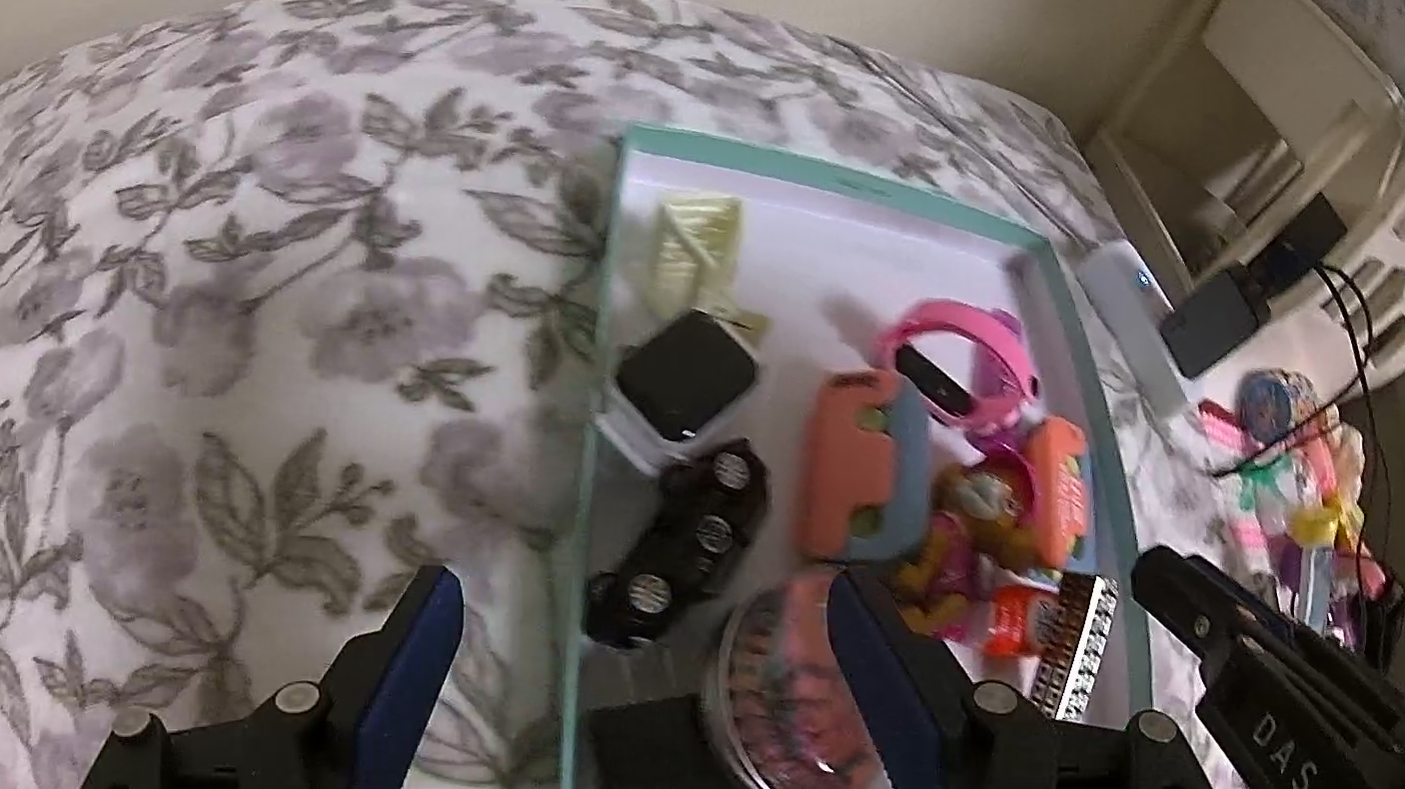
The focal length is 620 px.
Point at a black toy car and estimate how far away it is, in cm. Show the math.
Position in the image: (685, 540)
Opposite edges: (613, 647), (752, 447)
Apparent span = sqrt((752 - 613)^2 + (647 - 447)^2) = 244 px
Actual span: about 7.1 cm
Depth = focal length * actual span / apparent span = 620 * 7.1 / 244 = 18.0 cm
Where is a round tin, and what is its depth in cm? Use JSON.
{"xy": [789, 720], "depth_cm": 13.4}
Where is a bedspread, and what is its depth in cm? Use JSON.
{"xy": [195, 331], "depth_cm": 20.4}
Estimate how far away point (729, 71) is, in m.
0.330
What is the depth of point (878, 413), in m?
0.200
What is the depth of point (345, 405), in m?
0.203
